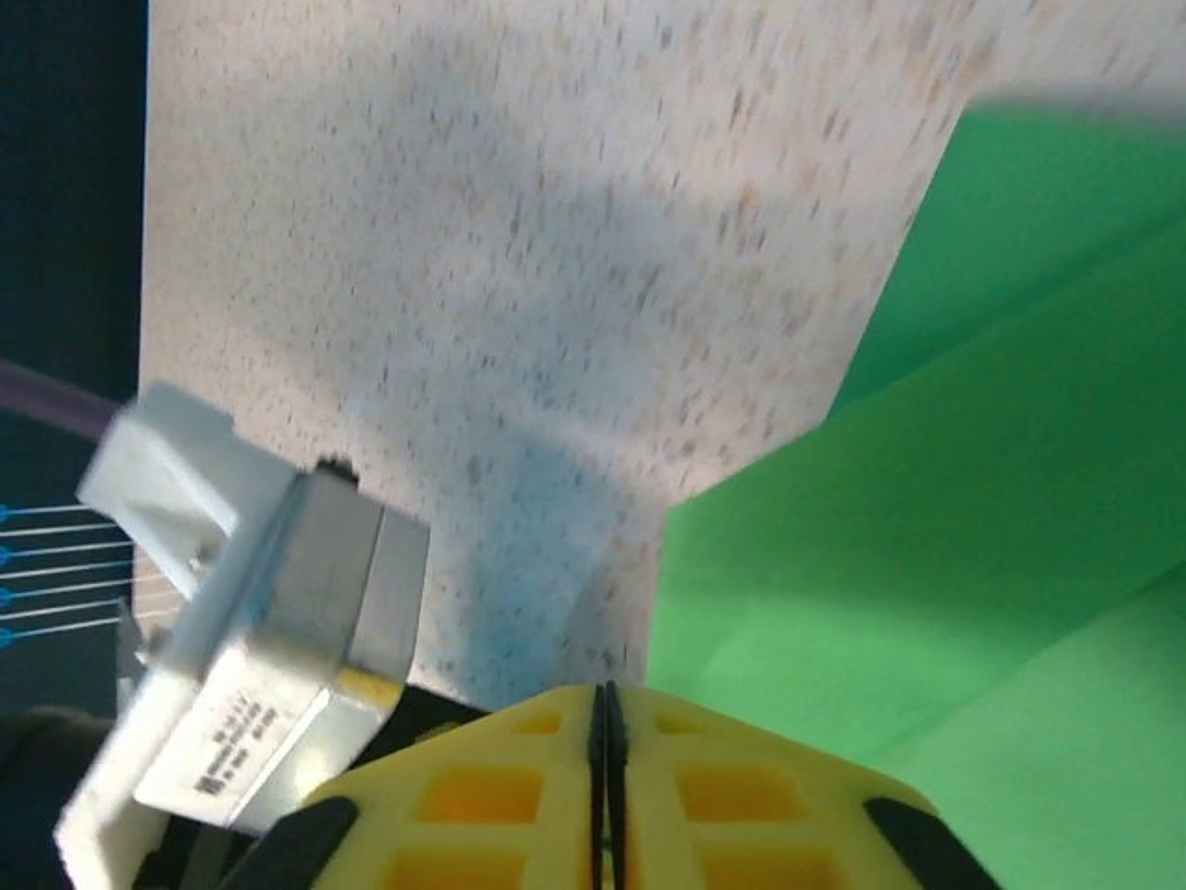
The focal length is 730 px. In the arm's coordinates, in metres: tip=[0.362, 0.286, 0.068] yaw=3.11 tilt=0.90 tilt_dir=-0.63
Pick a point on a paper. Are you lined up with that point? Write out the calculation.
Paper: pixel (927, 559)
Spot straight below the gripper: (795, 653)
Error right in the picture ~ 0.021 m
Error up in the picture ~ 0.018 m
Picture right, in the arm's axes = (cos(yaw), sin(yaw)) = (cos(3.11), sin(3.11)) = (-1.000, 0.032)
Picture up, in the arm's axes = (-sin(yaw), cos(yaw)) = (-0.032, -1.000)
Move = error right * picture right + error up * picture up = 0.021 * (-1.000, 0.032) + 0.018 * (-0.032, -1.000) = (-0.022, -0.017) m
Goal = tip + move = (0.362, 0.286) + (-0.022, -0.017) = (0.340, 0.269) m
Distance to move = sqrt((-0.022)**2 + (-0.017)**2) = 0.028 m
Lined up (within 0.02 m)? 0.028 >= 0.02, so no
